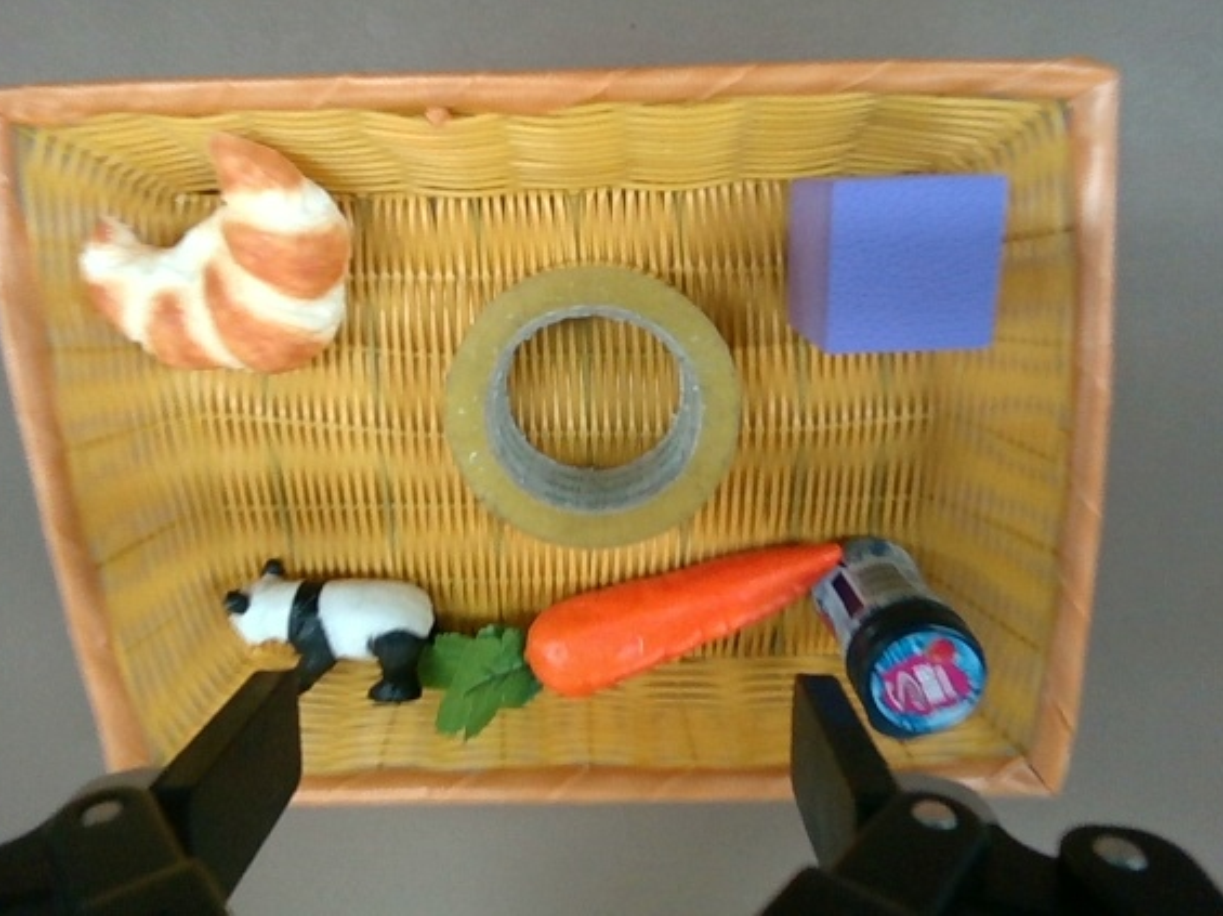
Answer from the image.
Prompt: 48 mm wide hole, the tape seen at (574, 505) pass or not
Return a boolean.
Response: false

Prompt: How far is the tape seen at (574, 505) from where the picture was taken, in millimetres?
Response: about 336 mm

Prompt: Distance between the tape seen at (574, 505) and the basket seen at (477, 180) please
(in millimetres)
Response: about 138 mm

